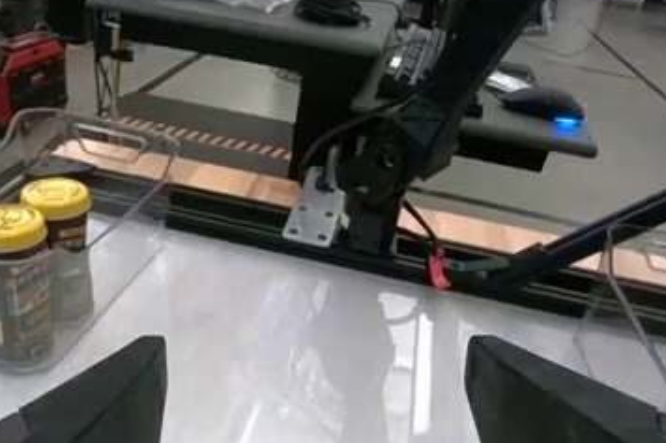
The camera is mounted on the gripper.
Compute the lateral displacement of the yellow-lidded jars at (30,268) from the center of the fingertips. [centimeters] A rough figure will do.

Left: 17 centimeters

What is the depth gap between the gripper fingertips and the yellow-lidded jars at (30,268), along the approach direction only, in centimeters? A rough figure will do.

28 centimeters

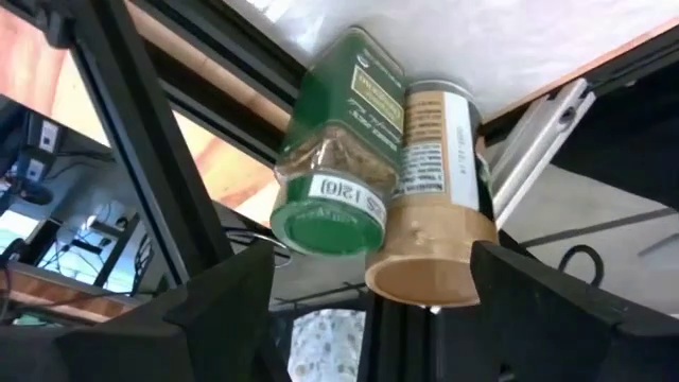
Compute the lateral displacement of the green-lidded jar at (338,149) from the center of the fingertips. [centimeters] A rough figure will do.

Left: 1 centimeter

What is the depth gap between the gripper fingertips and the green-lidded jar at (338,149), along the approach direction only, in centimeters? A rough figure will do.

3 centimeters

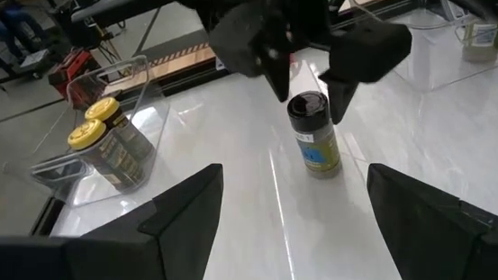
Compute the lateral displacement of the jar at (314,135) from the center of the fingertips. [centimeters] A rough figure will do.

Right: 4 centimeters

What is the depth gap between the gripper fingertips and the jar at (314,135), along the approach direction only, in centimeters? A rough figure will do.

18 centimeters

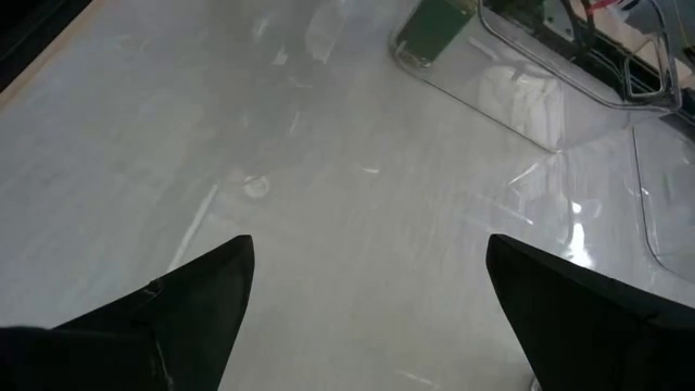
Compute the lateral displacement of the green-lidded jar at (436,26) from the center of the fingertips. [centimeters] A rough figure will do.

Right: 7 centimeters

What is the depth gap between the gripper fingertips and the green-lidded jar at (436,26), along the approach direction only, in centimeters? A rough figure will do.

24 centimeters

